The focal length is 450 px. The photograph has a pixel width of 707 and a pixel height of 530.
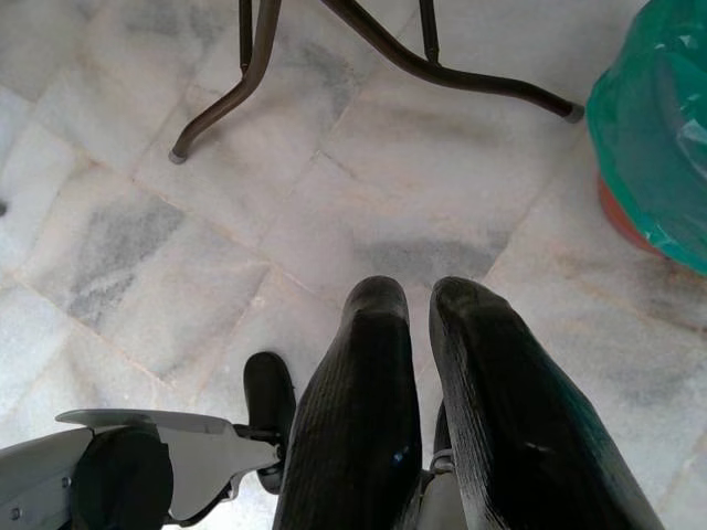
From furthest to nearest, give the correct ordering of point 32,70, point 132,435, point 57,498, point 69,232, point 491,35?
point 32,70, point 69,232, point 491,35, point 132,435, point 57,498

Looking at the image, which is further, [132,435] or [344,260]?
[344,260]

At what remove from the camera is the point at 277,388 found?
2.094ft

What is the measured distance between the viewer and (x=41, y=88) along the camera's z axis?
88.2cm

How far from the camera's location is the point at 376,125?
27.88 inches

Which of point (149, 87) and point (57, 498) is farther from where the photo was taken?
point (149, 87)

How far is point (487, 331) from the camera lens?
0.233ft

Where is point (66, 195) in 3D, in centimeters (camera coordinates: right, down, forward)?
(-52.3, -12.1, 80.8)

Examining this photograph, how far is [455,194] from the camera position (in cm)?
66.7

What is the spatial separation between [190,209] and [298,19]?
379 millimetres

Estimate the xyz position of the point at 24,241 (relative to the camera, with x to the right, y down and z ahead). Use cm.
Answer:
(-60.0, -3.8, 80.9)

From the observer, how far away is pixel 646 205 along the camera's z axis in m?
0.415

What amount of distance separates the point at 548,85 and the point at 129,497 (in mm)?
710

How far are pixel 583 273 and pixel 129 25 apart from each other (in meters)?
0.928

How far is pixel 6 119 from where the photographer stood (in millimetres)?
883

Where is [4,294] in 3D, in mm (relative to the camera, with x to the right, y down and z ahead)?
(-625, 57, 795)

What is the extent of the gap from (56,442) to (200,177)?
54.2cm

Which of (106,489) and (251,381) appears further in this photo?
(251,381)

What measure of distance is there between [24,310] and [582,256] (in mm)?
917

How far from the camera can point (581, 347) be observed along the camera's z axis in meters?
0.605

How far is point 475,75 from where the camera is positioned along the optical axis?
56.6 cm

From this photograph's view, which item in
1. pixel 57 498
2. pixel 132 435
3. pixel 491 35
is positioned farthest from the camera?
pixel 491 35

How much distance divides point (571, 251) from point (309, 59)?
0.519 meters
